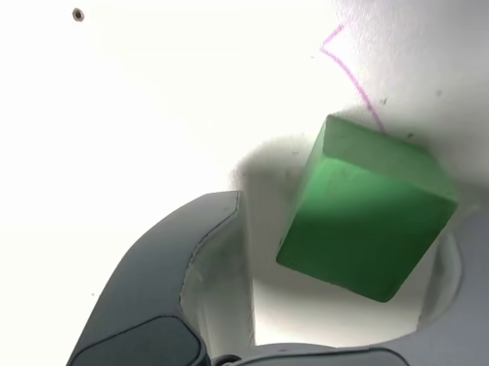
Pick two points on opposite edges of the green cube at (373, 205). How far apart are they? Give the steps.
Physical size ≈ 5.2 cm
Opposite edges: (343, 286), (398, 141)
Size in pixels = √((398 − 343)² + (286 − 141)²) = 155 px
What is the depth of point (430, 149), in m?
0.13
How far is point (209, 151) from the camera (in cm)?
15.1
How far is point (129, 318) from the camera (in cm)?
7.6
